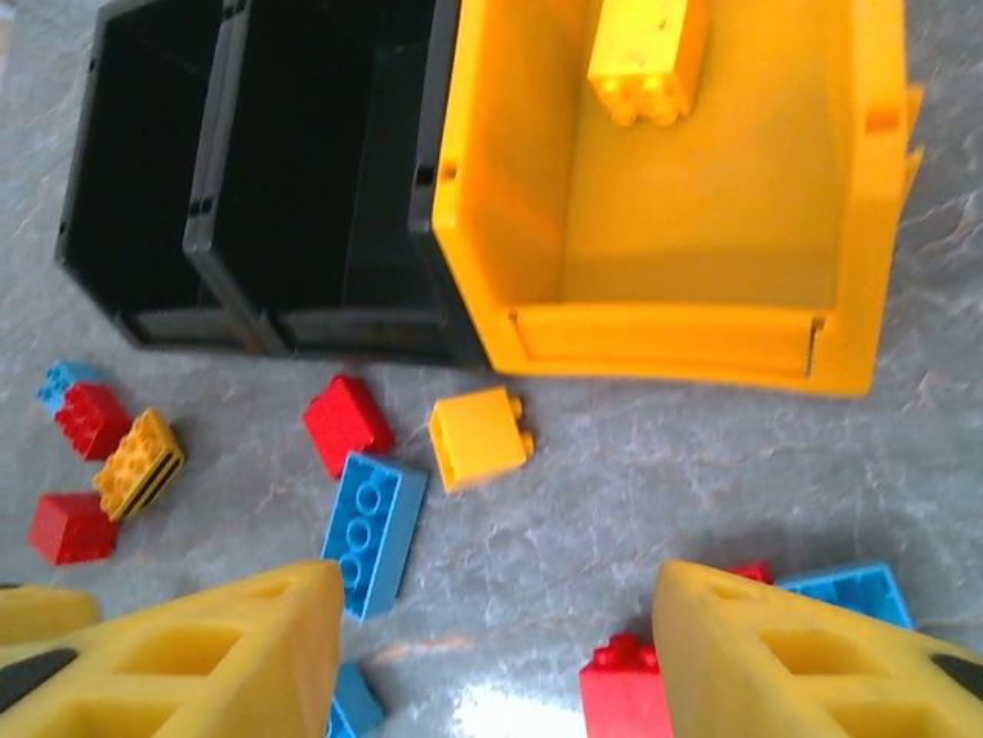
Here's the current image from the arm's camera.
Q1. is the blue lego at <63, 375> on the right of the claw? (yes/no)
A1. no

Q2. Against the blue lego at <63, 375>, is the yellow bin at <714, 246> positioned right or left in this shot?
A2. right

Q3. With respect to the blue brick at <380, 495>, is the blue lego at <63, 375> on the right or the left as seen in the photo?
A3. left

Q4. camera-relative depth of the yellow bin at <714, 246> versus the blue lego at <63, 375>: closer or farther?
A4. closer

Q5. Does pushing the gripper 9 cm ahead make its fingertips overshoot the blue brick at <380, 495>? (yes/no)
A5. no

Q6. For reaching the blue lego at <63, 375>, does the blue brick at <380, 495> go up or down in the picture?
A6. up

